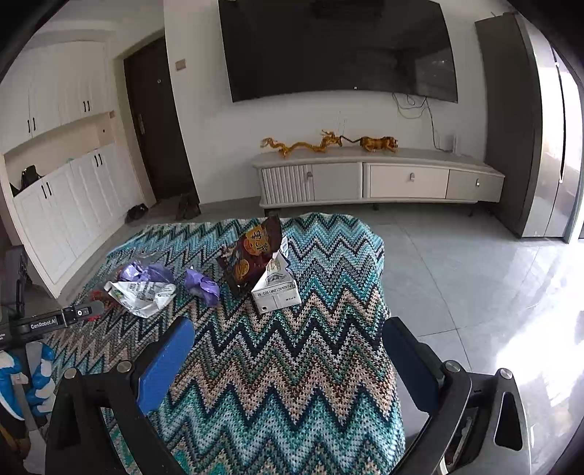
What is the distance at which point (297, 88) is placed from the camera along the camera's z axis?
1.113 metres

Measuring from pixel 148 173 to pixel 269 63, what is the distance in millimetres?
1965

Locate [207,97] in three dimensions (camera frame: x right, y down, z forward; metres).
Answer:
(-0.552, -1.084, 1.198)

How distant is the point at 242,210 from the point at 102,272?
1.260 metres

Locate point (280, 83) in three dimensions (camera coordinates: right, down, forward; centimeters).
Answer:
(-4.4, -105.7, 109.3)

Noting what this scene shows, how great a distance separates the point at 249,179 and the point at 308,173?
516 mm

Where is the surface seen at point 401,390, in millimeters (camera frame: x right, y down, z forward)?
(344, 412, 528)

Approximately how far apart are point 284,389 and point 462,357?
29.36 inches

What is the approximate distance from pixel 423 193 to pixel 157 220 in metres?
2.198

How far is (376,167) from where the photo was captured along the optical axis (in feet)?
3.816

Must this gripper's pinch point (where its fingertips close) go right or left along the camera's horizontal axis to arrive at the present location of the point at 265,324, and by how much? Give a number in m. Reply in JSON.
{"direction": "left", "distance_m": 0.028}

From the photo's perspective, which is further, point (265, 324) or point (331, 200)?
point (331, 200)

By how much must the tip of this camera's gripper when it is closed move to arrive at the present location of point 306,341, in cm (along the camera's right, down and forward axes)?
(1.9, 5.9, 10.3)

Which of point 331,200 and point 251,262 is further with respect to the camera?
point 331,200

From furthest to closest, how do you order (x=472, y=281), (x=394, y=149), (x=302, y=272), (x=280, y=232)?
(x=394, y=149), (x=472, y=281), (x=302, y=272), (x=280, y=232)

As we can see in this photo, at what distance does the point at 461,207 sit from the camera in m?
1.356

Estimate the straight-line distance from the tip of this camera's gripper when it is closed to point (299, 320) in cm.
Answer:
13.5

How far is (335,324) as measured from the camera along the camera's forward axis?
24.5cm

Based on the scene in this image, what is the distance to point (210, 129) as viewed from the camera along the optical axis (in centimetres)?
134.6

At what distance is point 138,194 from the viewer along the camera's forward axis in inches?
84.80

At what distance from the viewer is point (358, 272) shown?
1.003ft

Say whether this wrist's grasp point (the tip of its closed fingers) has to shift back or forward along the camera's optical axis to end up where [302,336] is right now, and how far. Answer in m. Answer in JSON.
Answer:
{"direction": "forward", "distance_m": 0.108}

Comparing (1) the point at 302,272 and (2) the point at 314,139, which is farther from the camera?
(2) the point at 314,139

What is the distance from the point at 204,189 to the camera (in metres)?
1.652

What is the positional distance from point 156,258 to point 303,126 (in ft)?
4.139

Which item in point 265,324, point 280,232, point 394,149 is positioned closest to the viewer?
point 265,324

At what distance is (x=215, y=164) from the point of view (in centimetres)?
150.6
